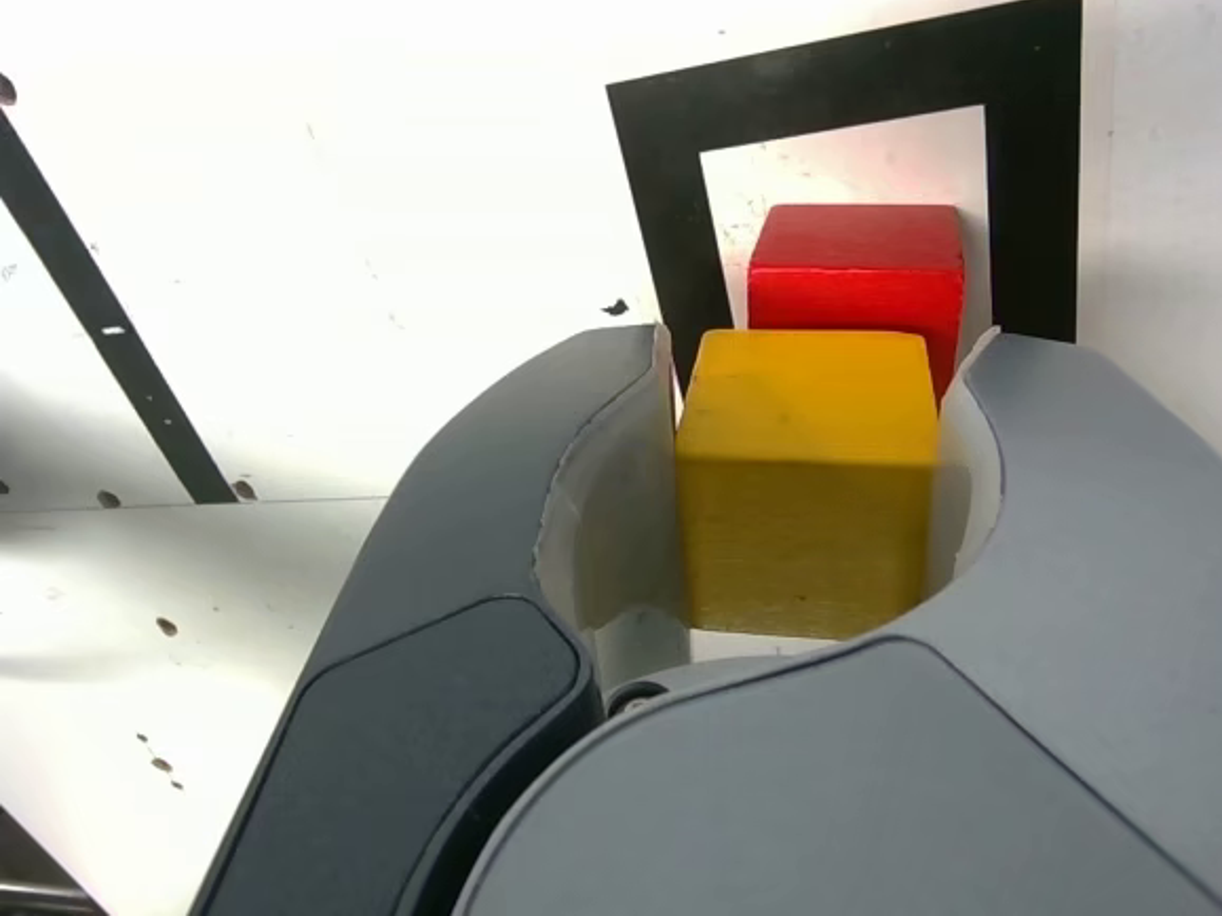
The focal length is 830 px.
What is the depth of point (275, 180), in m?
0.216
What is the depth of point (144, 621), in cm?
34.2
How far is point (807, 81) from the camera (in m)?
0.175
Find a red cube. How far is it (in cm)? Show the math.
Pixel: (860, 269)
Edge pixels: (748, 299), (963, 299)
Span in pixels = 963 - 748 = 215 px
Physical span ~ 3.7 cm
Depth = focal length * physical span / span in pixels = 830 * 3.7 / 215 = 14.3 cm
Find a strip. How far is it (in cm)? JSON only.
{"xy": [96, 307], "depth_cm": 25.4}
